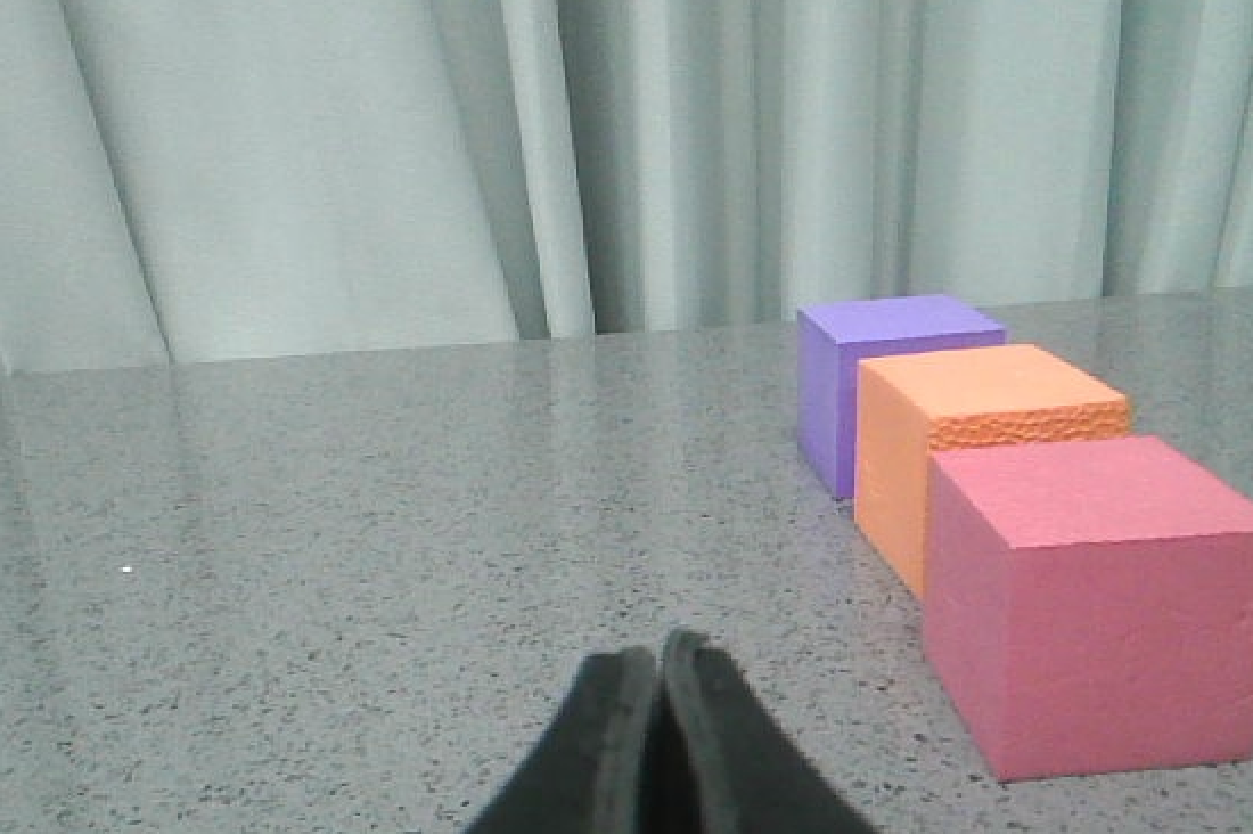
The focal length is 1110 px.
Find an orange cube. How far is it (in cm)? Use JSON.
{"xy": [976, 436], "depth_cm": 31.4}
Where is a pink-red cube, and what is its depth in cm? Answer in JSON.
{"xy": [1106, 604], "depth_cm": 24.1}
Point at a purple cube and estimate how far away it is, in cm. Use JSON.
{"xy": [830, 397], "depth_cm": 40.9}
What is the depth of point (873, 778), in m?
0.26
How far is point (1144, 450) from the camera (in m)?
0.28
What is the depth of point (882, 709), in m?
0.28
